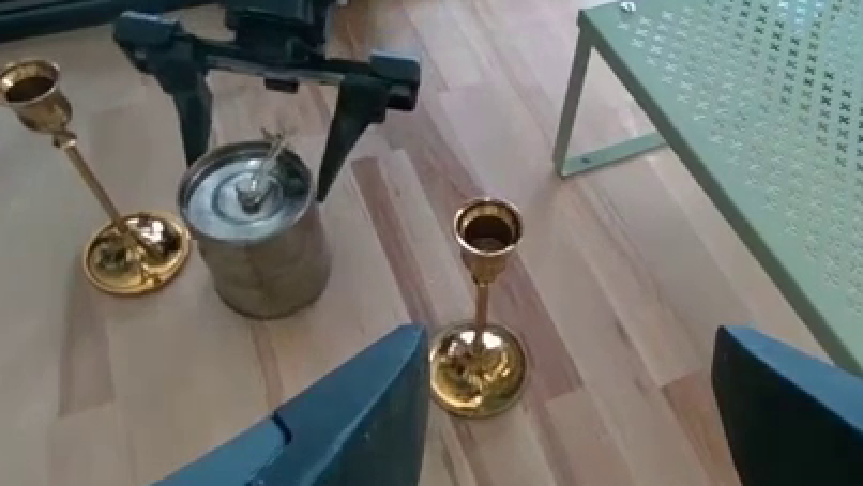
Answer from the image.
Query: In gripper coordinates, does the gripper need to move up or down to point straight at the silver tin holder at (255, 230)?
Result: The gripper should go down.
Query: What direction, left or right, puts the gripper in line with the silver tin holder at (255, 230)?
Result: It's left for the silver tin holder at (255, 230).
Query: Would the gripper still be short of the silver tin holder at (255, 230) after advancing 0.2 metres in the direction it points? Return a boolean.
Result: true
